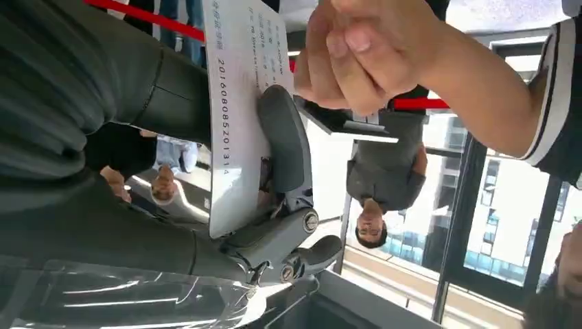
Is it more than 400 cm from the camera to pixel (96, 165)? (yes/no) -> no
